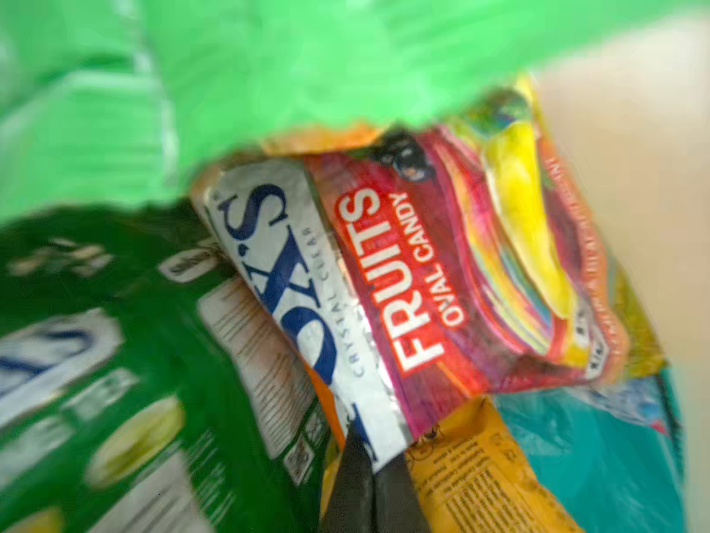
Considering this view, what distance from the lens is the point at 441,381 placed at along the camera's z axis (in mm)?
71

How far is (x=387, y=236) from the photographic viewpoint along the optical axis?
0.074 m

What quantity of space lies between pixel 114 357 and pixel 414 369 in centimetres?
6.7

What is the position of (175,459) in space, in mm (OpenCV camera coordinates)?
(-40, 41, 70)

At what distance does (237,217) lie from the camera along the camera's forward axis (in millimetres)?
82

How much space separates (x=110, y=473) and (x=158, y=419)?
0.035 feet

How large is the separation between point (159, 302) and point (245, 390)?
0.032 metres

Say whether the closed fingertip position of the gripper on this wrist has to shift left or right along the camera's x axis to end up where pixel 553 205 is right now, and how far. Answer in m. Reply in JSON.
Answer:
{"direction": "right", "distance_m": 0.051}

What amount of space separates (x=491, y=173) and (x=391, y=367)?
0.052m

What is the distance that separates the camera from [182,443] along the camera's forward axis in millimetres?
71

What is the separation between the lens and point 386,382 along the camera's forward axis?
0.234 ft

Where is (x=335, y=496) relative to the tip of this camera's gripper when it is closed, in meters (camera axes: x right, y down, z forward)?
(-0.010, -0.004, -0.030)

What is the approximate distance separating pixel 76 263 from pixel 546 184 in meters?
0.119

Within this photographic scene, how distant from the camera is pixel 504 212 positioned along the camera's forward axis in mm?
75

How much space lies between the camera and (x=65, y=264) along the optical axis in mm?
70

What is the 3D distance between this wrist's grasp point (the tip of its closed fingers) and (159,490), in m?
0.056

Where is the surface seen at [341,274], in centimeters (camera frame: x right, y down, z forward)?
(-0.3, 0.2, 7.5)

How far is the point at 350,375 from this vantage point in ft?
0.238

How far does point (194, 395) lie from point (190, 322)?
1.8 centimetres

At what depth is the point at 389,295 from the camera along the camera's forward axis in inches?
2.87

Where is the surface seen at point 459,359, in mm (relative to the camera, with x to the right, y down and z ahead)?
(26, 21, 72)
